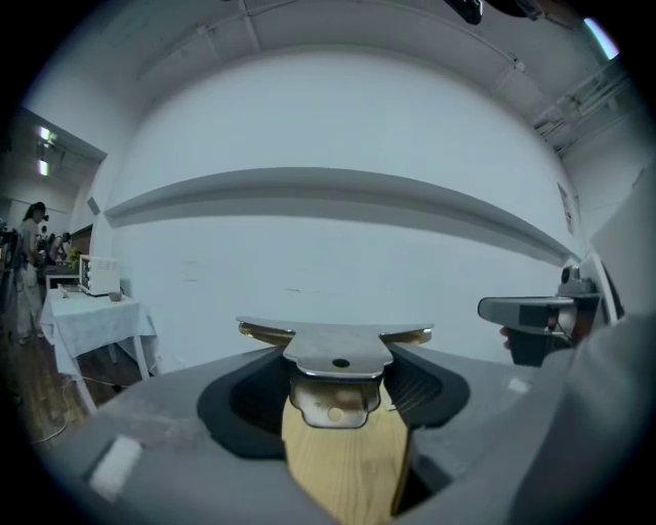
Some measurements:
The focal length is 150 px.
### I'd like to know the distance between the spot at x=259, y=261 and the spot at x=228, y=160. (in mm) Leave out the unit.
486

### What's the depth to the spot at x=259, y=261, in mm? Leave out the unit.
667

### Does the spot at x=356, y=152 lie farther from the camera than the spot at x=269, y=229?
No

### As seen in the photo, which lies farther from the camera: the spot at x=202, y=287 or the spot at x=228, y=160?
spot at x=202, y=287

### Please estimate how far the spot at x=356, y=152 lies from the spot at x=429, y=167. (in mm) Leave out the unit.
318

